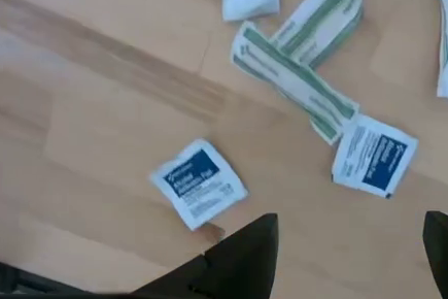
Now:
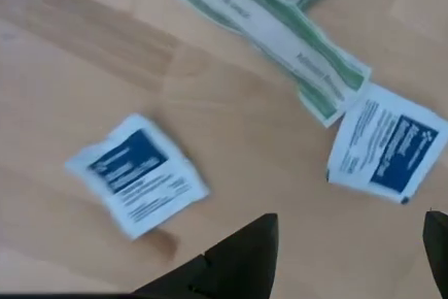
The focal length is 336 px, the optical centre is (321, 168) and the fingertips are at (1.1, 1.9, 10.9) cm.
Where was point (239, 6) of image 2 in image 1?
[271, 68]
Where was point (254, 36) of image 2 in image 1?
[281, 86]
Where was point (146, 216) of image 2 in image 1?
[202, 212]
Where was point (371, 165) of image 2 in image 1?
[362, 170]
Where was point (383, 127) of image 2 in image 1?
[369, 143]
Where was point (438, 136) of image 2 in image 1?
[407, 148]
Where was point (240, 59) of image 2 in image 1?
[270, 101]
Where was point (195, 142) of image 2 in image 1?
[239, 158]
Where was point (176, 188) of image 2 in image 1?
[224, 191]
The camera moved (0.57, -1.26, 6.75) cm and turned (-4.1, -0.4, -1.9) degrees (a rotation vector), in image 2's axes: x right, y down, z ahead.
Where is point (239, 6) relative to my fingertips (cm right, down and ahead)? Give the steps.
Same point in image 1: (271, 68)
Lens distortion: small
With the camera's turn undone = (271, 68) rotated by (4.1, 0.4, 1.9) degrees = (276, 40)
Parallax in x = 276 − 239 = 37 px
Pixels from centre = 276 − 321 = -45 px
Depth = (focal length × move right − pixels from centre × move ahead) ÷ parallax = (336 × 0.57 − (-45) × 6.75) ÷ 37 = (191.52 − (-303.75)) ÷ 37 = 495.27 ÷ 37 = 13.4 cm
Right of the camera = (x − centre x) × depth ÷ focal length = (239 − 321) × 13.4 ÷ 336 = -3.3 cm
Down from the camera = (y − centre y) × depth ÷ focal length = (6 − 168) × 13.4 ÷ 336 = -6.5 cm
From the fingertips = (right, down, depth) − fingertips = (-3.3, -6.5, 13.4) − (1.1, 1.9, 10.9) = (-4.4, -8.4, 2.5) cm
Between the fingers? no
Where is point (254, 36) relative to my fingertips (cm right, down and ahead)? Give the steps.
Same point in image 1: (281, 86)
Lens distortion: small
With the camera's turn undone = (281, 86) rotated by (4.1, 0.4, 1.9) degrees = (286, 59)
Parallax in x = 286 − 254 = 32 px
Pixels from centre = 286 − 321 = -35 px
Depth = (focal length × move right − pixels from centre × move ahead) ÷ parallax = (336 × 0.57 − (-35) × 6.75) ÷ 32 = (191.52 − (-236.25)) ÷ 32 = 427.77 ÷ 32 = 13.4 cm
Right of the camera = (x − centre x) × depth ÷ focal length = (254 − 321) × 13.4 ÷ 336 = -2.7 cm
Down from the camera = (y − centre y) × depth ÷ focal length = (36 − 168) × 13.4 ÷ 336 = -5.3 cm
From the fingertips = (right, down, depth) − fingertips = (-2.7, -5.3, 13.4) − (1.1, 1.9, 10.9) = (-3.8, -7.2, 2.5) cm
Between the fingers? no
